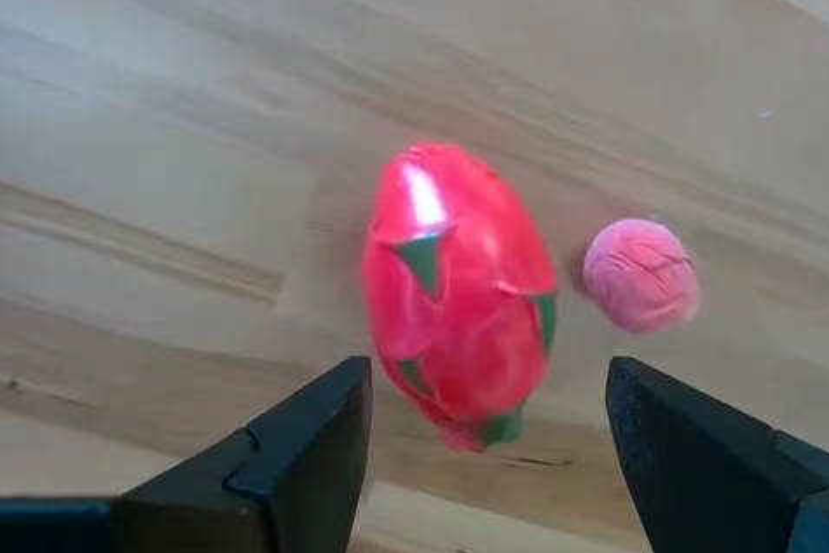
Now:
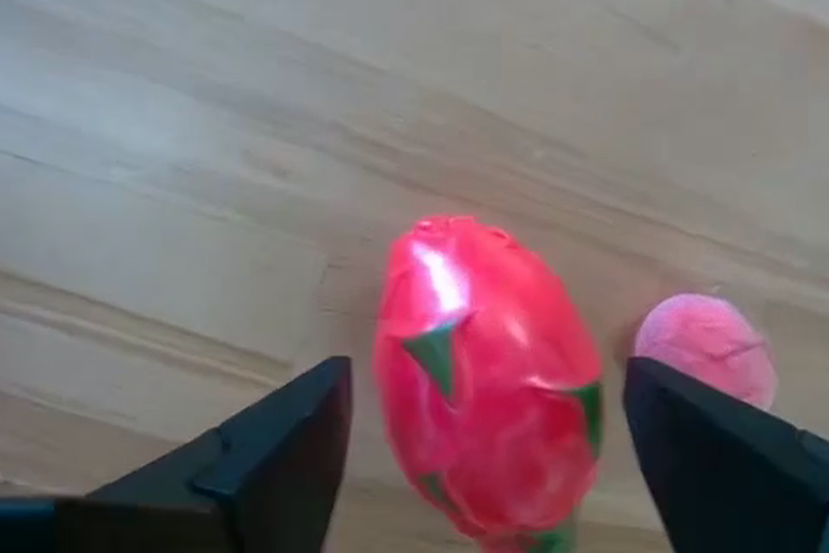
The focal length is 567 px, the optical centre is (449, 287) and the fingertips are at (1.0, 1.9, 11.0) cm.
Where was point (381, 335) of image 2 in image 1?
[373, 241]
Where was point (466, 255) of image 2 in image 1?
[451, 178]
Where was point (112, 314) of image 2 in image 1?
[111, 227]
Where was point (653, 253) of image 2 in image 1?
[603, 184]
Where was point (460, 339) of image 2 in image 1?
[444, 247]
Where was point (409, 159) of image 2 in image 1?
[393, 93]
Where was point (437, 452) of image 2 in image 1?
[416, 341]
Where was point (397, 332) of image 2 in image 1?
[387, 239]
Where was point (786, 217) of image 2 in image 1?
[717, 155]
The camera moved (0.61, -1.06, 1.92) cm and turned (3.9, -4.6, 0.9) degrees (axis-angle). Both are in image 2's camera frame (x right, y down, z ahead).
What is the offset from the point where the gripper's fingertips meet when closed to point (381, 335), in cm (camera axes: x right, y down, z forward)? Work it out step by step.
Match in image 1: (373, 241)
Lens distortion: small
With the camera's turn undone = (373, 241) rotated by (-3.9, 4.6, -0.9) degrees = (419, 281)
Disparity in y = 281 - 335 = -54 px
Pixels from centre = 281 - 287 = -6 px
Depth = (focal length · move down - pixels from centre · move ahead) / disparity = (567 · (-1.06) - (-6) · 1.92) / (-54) = (-601.02 - (-11.52)) / (-54) = -589.5 / (-54) = 10.9 cm
Right of the camera = (x - centre x) · depth / focal length = (381 - 449) · 10.9 / 567 = -1.3 cm
Down from the camera = (y - centre y) · depth / focal length = (335 - 287) · 10.9 / 567 = 0.9 cm
From the fingertips = (right, down, depth) - fingertips = (-1.3, 0.9, 10.9) - (1.0, 1.9, 11.0) = (-2.3, -1.0, -0.1) cm
Would the fingertips close on that exact spot? maybe
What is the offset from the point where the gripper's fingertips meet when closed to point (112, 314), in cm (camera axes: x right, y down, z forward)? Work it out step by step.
Match in image 1: (111, 227)
Lens distortion: small
With the camera's turn undone = (111, 227) rotated by (-3.9, 4.6, -0.9) degrees = (171, 272)
Disparity in x = 171 - 112 = 59 px
Pixels from centre = 171 - 449 = -278 px
Depth = (focal length · move right - pixels from centre · move ahead) / disparity = (567 · 0.61 - (-278) · 1.92) / 59 = (345.87 - (-533.76)) / 59 = 879.63 / 59 = 14.9 cm
Right of the camera = (x - centre x) · depth / focal length = (112 - 449) · 14.9 / 567 = -8.9 cm
Down from the camera = (y - centre y) · depth / focal length = (314 - 287) · 14.9 / 567 = 0.7 cm
From the fingertips = (right, down, depth) - fingertips = (-8.9, 0.7, 14.9) - (1.0, 1.9, 11.0) = (-9.9, -1.2, 3.9) cm
Would the fingertips close on that exact spot? no
